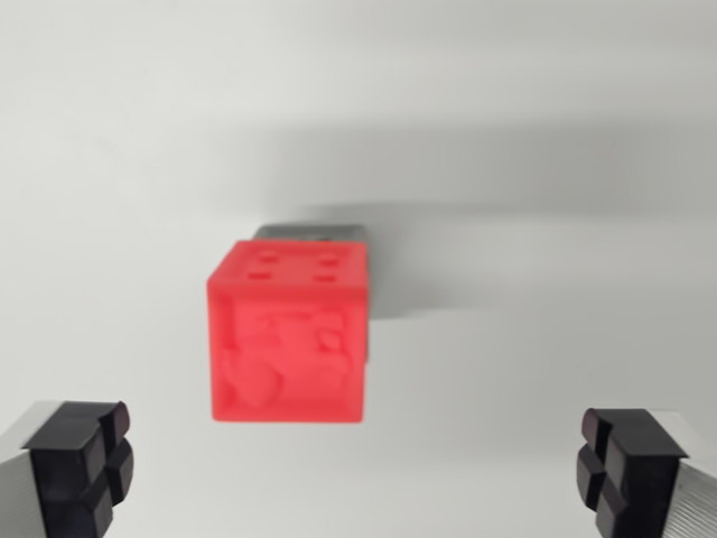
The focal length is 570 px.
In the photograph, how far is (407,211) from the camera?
0.956ft

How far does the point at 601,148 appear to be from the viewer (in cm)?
28.3

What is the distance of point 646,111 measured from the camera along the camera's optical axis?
27.9cm

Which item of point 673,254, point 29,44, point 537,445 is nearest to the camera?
point 29,44

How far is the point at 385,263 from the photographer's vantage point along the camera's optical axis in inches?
11.76

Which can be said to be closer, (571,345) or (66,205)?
(66,205)

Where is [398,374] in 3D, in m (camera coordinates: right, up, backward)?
(0.017, -0.058, -0.316)

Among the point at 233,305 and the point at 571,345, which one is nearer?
the point at 233,305

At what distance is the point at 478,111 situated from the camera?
27.8cm

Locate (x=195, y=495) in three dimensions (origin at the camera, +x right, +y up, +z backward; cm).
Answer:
(-10.1, -13.3, -33.7)

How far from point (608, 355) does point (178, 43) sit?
0.273 m

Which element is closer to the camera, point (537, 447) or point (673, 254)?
point (673, 254)

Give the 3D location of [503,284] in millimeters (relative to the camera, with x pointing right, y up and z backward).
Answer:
(73, -7, -302)

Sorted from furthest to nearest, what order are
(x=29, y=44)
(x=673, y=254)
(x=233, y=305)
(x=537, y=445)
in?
(x=537, y=445)
(x=673, y=254)
(x=29, y=44)
(x=233, y=305)

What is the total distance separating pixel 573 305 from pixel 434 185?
0.100 metres

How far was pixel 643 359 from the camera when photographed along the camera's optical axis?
0.313m

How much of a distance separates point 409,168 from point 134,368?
7.28 inches

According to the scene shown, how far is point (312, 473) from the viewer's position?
333mm

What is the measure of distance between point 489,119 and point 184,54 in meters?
0.150

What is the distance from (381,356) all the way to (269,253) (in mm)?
110

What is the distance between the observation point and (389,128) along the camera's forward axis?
0.920 feet

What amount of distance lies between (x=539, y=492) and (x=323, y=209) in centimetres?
20.9

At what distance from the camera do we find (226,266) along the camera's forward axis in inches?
8.32
